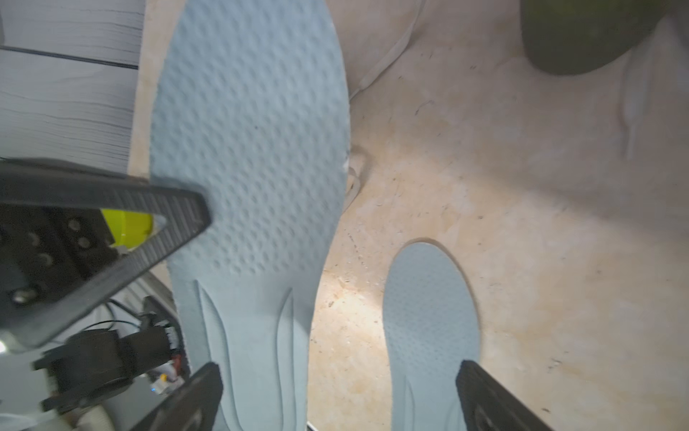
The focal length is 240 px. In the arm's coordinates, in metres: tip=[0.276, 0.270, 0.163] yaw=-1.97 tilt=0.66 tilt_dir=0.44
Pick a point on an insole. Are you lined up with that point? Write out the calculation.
Insole: at (429, 311)
Where the gripper would land if lowered vertically: (422, 281)
Error right in the picture ~ 0.006 m
Error up in the picture ~ -0.026 m
Picture right, in the arm's axes = (cos(yaw), sin(yaw)) = (cos(-1.97), sin(-1.97)) = (-0.389, -0.921)
Picture up, in the arm's axes = (-sin(yaw), cos(yaw)) = (0.921, -0.389)
Move = error right * picture right + error up * picture up = 0.006 * (-0.389, -0.921) + (-0.026) * (0.921, -0.389) = (-0.026, 0.005) m
Target = tip + move = (0.276, 0.270) + (-0.026, 0.005) = (0.250, 0.275) m
Distance to move = sqrt((-0.026)**2 + 0.005**2) = 0.026 m
Lined up (within 0.02 m)? 0.026 >= 0.02, so no
